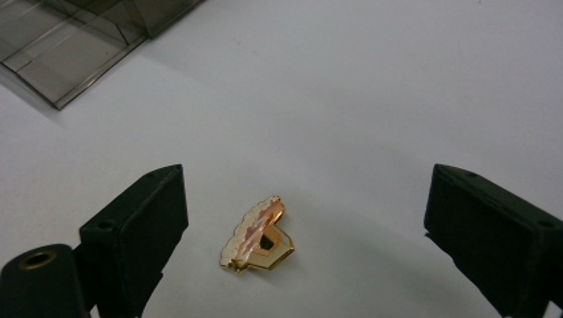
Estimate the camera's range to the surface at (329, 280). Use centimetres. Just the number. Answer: 11.7
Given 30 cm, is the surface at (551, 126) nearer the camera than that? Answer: yes
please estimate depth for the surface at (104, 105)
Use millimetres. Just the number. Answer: 177
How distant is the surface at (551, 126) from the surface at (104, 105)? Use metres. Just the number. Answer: 0.254
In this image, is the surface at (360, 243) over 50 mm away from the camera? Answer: yes
